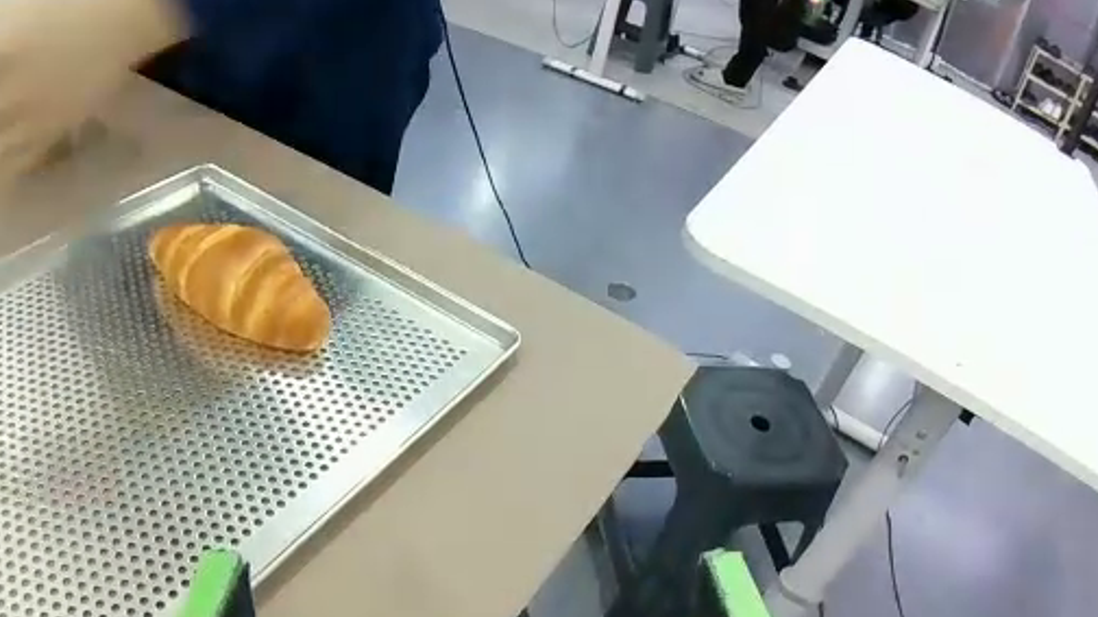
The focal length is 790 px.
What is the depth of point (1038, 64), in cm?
460.0
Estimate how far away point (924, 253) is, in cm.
73.8
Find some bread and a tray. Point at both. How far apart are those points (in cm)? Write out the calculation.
Bread: at (234, 271), depth ≈ 45.1 cm
Tray: at (5, 478), depth ≈ 36.1 cm
Gap in the image plane ≈ 15.4 cm
Depth gap = 45.1 − 36.1 = 9.0 cm
Distance = √(gap in the image plane² + depth gap²) = √(15.4² + 9.0²) = 17.8 cm
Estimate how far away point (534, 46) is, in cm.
355.2
